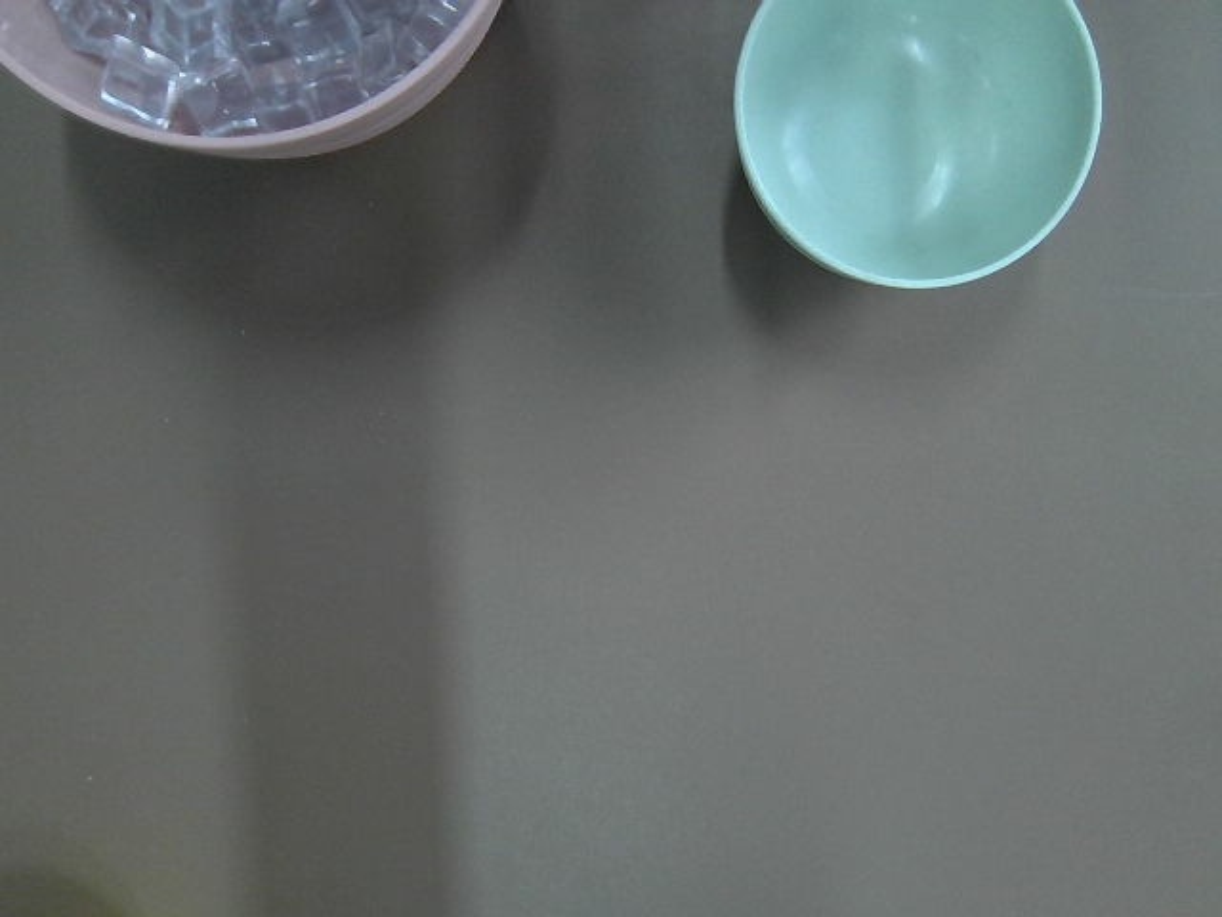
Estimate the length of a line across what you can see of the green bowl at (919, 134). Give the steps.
Actual size: about 13.1 cm
Edges: (739, 144), (1096, 144)
Apparent size = 1096 - 739 = 357 px
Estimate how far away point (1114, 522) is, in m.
0.388
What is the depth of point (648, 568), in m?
0.381
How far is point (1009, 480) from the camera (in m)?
0.385
